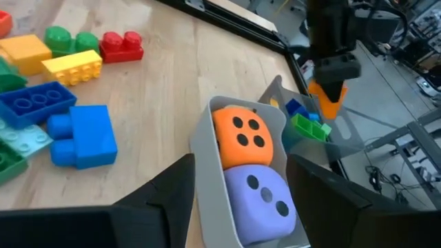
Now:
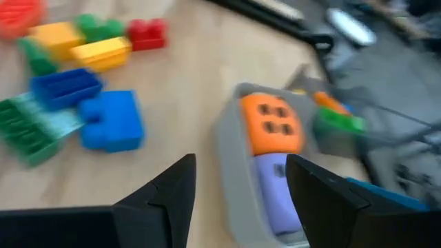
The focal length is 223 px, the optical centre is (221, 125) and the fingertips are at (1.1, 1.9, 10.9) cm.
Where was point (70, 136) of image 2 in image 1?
[37, 153]
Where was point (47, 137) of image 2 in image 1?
[12, 155]
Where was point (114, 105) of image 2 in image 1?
[86, 120]
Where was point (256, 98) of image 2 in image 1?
[230, 110]
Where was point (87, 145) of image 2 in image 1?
[57, 163]
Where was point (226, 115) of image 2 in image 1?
[201, 127]
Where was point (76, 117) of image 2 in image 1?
[45, 134]
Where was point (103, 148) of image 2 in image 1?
[73, 165]
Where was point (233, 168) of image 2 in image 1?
[208, 180]
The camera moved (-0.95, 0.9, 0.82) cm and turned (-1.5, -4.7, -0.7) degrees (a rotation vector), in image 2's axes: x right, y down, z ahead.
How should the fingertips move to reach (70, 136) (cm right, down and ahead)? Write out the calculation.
In image 1: (37, 153)
Lens distortion: small
Corrected for the turn = (37, 153) rotated by (1.5, 4.7, 0.7) degrees = (66, 144)
Parallax in y = 144 − 136 = 8 px, too small to triangulate
Depth by eye ≈ 23.7 cm
Right of the camera ≈ -16.3 cm
Down from the camera ≈ 1.2 cm
From the fingertips = (right, down, depth) − fingertips = (-16.3, 1.2, 23.7) − (1.1, 1.9, 10.9) = (-17.4, -0.7, 12.8) cm
Between the fingers? no
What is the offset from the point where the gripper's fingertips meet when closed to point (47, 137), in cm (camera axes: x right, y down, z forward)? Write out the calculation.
In image 1: (12, 155)
Lens distortion: small
Corrected for the turn = (12, 155) rotated by (1.5, 4.7, 0.7) degrees = (44, 145)
Parallax in y = 145 − 137 = 8 px, too small to triangulate
Depth by eye ≈ 21.5 cm
Right of the camera ≈ -17.1 cm
Down from the camera ≈ 1.2 cm
From the fingertips = (right, down, depth) − fingertips = (-17.1, 1.2, 21.5) − (1.1, 1.9, 10.9) = (-18.2, -0.7, 10.6) cm
Between the fingers? no
